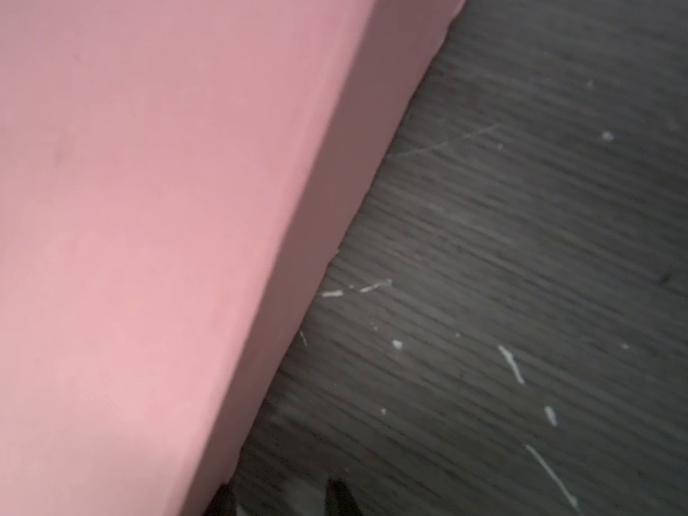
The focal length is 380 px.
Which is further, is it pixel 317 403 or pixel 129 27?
pixel 317 403

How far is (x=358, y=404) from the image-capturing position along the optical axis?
0.10 m

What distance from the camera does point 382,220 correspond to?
0.314ft

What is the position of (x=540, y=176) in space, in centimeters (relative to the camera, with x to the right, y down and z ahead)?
(4.3, -1.7, 9.5)

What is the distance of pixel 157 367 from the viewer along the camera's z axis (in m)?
0.06

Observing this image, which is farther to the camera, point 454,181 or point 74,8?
point 454,181

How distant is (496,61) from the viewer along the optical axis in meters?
0.10

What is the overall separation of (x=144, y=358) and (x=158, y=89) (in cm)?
4.2

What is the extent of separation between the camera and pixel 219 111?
0.06 m

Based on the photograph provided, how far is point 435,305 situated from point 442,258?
0.01 m

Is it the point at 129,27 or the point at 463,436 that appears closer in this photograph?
the point at 129,27

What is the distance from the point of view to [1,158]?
2.46 inches

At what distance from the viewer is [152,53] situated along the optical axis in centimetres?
6.1

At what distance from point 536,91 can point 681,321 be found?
55 mm

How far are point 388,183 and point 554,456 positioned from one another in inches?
2.77

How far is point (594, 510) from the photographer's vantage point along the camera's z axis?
0.09 metres

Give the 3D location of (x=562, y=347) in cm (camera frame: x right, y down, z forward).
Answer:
(4.8, 1.9, 9.4)

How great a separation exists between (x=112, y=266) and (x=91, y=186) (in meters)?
0.01

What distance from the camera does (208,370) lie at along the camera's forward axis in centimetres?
5.8

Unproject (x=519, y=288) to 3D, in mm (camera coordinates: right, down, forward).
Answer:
(39, 7, 94)

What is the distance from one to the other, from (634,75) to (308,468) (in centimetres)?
11.1
